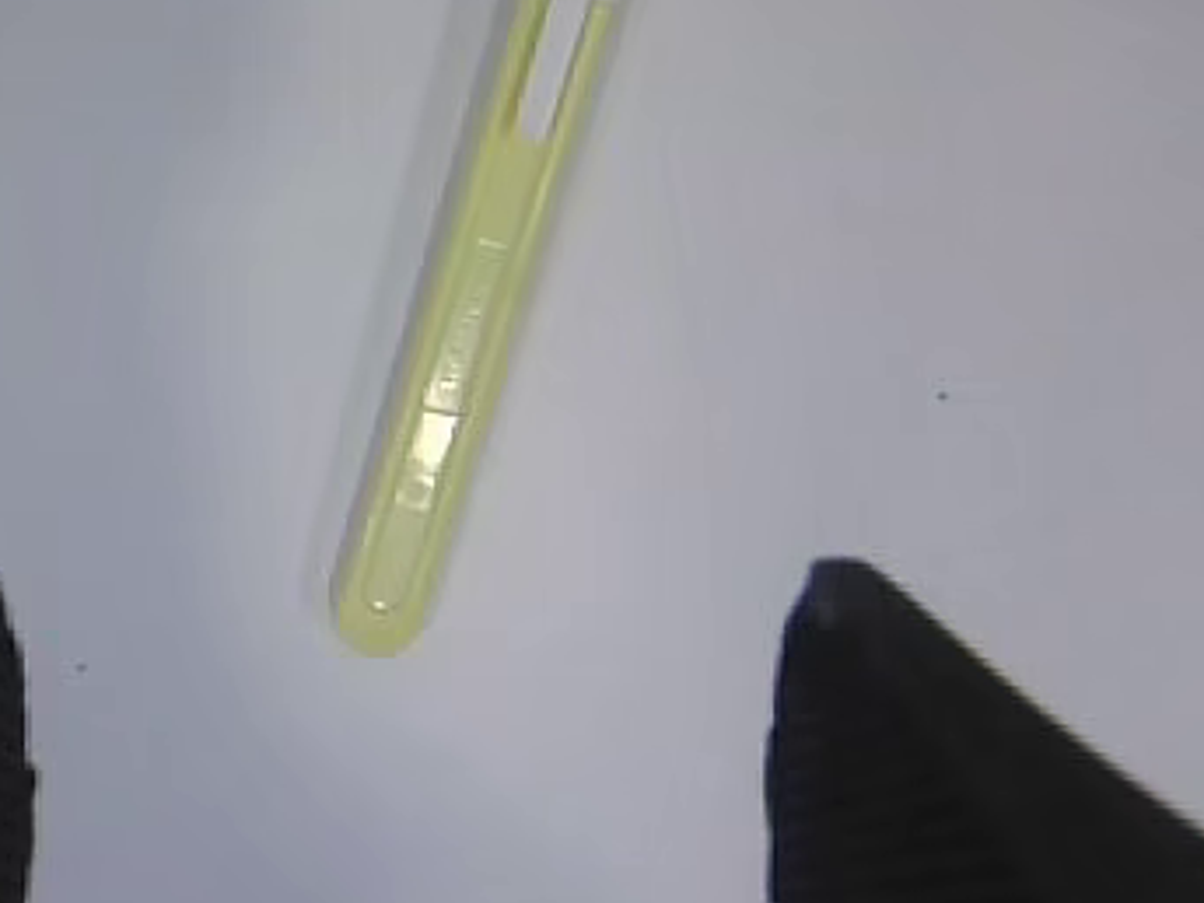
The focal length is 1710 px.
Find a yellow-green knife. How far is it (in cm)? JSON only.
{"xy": [502, 201], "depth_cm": 27.5}
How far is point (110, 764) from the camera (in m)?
0.30
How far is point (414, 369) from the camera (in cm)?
28.3
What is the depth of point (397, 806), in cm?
30.2
